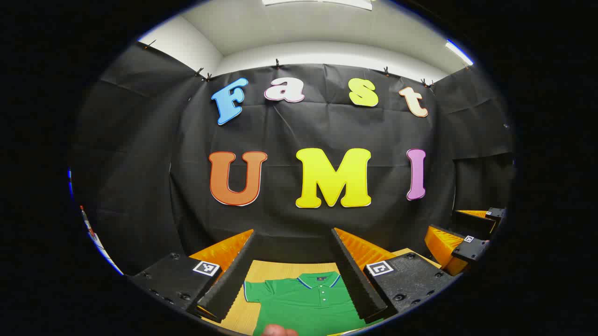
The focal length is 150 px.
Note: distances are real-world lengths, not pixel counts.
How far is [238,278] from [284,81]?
97.7 centimetres

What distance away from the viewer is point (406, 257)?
0.205 feet

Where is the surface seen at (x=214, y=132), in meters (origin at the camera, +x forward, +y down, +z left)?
(0.726, -0.248, 0.477)

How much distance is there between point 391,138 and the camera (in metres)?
0.629

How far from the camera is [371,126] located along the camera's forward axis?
661mm

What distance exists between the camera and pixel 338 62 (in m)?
0.787

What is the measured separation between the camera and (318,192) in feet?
2.075

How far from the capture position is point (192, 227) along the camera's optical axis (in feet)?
2.012

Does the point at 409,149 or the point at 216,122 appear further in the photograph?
the point at 216,122

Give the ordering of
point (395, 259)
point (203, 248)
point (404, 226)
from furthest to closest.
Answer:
point (203, 248) → point (404, 226) → point (395, 259)

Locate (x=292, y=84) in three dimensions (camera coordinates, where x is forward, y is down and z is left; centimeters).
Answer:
(74.3, -58.3, 3.6)

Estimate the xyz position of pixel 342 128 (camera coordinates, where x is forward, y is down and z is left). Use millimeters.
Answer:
(677, -239, -216)

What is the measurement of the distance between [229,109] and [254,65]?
537mm

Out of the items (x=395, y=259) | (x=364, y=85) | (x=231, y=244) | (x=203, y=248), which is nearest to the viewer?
(x=395, y=259)

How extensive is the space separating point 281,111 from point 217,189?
0.554 metres

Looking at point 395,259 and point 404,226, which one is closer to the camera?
point 395,259

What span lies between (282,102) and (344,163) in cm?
48.1

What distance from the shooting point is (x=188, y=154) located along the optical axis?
638mm

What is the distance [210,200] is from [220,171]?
18.1 cm

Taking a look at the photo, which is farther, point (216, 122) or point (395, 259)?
point (216, 122)

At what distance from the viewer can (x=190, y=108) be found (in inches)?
26.46

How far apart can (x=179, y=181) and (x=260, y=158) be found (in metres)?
0.468

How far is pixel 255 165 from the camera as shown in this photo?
67.9 centimetres
